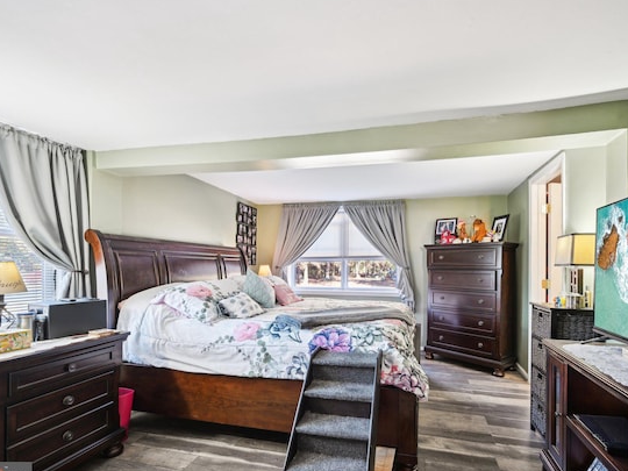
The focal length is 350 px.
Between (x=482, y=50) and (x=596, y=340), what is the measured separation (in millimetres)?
1825

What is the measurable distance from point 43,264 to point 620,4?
3.77 meters

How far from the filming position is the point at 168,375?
107 inches

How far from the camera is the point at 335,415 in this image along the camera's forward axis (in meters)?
2.18

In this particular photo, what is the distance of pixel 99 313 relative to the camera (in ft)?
8.35

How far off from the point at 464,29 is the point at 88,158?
10.1 feet

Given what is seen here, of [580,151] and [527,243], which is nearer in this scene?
[580,151]

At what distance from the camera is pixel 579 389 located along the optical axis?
1806 mm

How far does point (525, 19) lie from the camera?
1365mm

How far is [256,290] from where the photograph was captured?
3.49m

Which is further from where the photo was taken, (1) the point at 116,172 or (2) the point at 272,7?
(1) the point at 116,172

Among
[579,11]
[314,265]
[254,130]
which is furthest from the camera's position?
[314,265]

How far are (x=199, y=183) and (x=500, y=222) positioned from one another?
3912mm

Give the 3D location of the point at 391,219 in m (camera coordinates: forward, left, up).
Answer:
(5.31, -1.19, 0.24)

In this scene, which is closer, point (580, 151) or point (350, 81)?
point (350, 81)

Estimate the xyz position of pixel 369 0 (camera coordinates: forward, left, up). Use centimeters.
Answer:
(129, -20, 86)

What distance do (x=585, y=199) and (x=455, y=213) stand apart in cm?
253

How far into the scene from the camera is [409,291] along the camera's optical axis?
16.9 feet

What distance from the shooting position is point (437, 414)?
2.92 meters

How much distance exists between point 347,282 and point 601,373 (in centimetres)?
422

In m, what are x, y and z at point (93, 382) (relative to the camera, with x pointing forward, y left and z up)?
(2.28, 1.41, -0.94)

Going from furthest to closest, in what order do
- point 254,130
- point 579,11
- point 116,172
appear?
point 116,172, point 254,130, point 579,11

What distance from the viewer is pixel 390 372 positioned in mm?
2202
